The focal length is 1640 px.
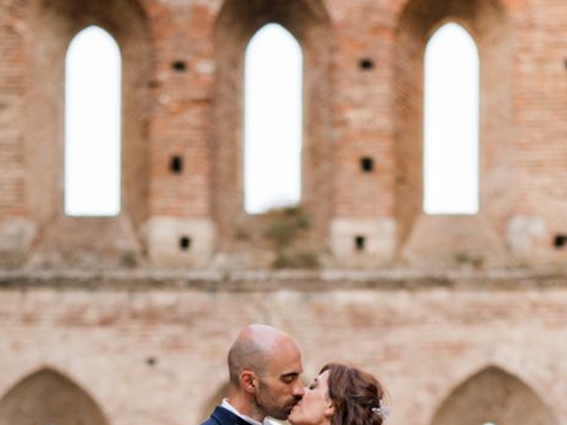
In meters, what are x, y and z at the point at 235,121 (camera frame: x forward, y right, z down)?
(18.37, -0.53, -1.02)

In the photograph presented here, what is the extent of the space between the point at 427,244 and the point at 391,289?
849 mm

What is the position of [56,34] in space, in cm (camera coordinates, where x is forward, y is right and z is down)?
(1840, -255, -199)

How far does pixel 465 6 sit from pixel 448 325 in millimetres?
3677

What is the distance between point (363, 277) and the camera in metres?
17.3

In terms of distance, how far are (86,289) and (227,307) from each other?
1517 mm

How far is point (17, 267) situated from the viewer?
17.5m

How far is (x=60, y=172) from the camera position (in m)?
18.4

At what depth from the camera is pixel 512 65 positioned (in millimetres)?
17843

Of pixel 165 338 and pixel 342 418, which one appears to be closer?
pixel 342 418

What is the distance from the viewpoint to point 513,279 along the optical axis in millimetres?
17147

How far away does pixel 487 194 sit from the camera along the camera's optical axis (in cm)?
1801

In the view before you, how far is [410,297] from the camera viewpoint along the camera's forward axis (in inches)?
680

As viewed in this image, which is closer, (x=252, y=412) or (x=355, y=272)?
(x=252, y=412)

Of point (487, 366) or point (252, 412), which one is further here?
point (487, 366)

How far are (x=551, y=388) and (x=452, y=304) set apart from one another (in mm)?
1344

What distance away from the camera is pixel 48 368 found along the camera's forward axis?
682 inches

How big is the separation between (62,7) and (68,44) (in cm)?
41

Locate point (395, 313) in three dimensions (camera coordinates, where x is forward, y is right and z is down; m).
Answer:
(17.23, 1.18, 1.06)

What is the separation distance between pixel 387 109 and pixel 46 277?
4091 millimetres

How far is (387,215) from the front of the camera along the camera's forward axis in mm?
17683
